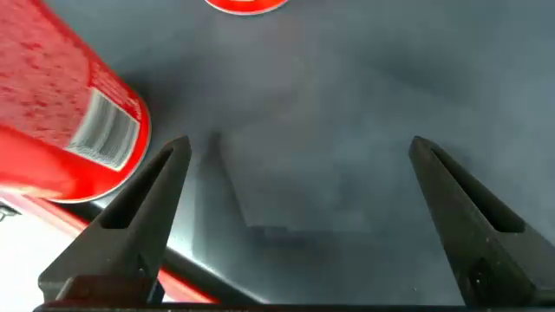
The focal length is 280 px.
Which is at less depth: the spot at pixel (132, 113) or the spot at pixel (453, 61)? Answer: the spot at pixel (132, 113)
Length of the straight line joining the spot at pixel (440, 38) and the spot at pixel (181, 243)? Answer: around 18.3cm
From where this photo was taken, how far away is the spot at pixel (73, 136)? Answer: around 9.7cm
